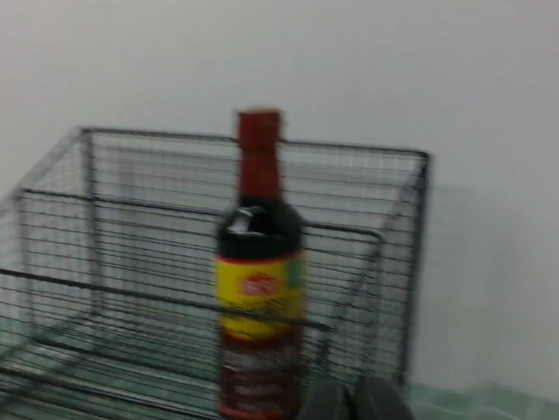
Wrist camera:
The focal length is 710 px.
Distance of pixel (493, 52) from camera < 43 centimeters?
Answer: No
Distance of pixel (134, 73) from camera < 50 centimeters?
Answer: No
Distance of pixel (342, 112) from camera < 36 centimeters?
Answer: No
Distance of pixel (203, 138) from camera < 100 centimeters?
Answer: Yes
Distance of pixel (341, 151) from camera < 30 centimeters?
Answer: No
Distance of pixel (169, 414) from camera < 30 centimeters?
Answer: No
